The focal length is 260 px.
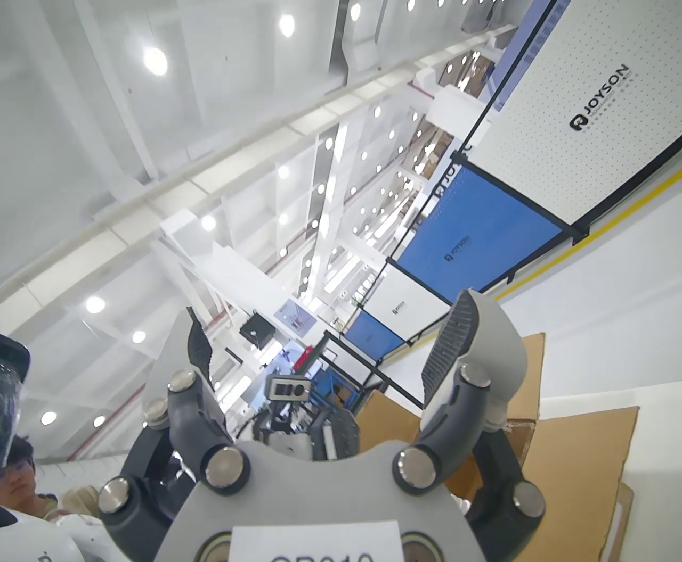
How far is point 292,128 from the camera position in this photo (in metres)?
4.584

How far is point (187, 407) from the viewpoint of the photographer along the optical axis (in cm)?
7.3

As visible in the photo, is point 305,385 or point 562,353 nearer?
point 305,385

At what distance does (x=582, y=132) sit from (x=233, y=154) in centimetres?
442.4

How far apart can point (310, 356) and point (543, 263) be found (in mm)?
2387

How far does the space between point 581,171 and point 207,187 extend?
4.388m

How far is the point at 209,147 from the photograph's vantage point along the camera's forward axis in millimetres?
4338

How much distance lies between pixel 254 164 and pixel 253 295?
215.1 centimetres

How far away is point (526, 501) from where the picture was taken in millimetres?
64

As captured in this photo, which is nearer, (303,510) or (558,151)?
(303,510)

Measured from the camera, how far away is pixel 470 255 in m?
2.690

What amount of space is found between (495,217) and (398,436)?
2.410m

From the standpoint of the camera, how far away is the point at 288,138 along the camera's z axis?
14.665 ft

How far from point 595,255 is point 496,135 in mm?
1123

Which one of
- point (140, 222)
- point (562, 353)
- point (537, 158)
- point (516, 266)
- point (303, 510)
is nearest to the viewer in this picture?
point (303, 510)

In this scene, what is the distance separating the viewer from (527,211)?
6.891 ft

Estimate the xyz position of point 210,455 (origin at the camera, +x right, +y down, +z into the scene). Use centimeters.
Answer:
(-2.9, 4.3, 6.3)

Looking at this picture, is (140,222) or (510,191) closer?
(510,191)

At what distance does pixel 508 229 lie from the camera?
230.3 centimetres

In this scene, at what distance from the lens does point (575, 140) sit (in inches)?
63.48

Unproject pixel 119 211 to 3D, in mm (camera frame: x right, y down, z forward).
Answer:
(-3002, -997, 3580)

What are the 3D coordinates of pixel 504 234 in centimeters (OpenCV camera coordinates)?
(164.8, -42.8, 235.4)

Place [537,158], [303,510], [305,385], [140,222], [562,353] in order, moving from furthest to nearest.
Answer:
[140,222] > [537,158] > [562,353] > [305,385] > [303,510]
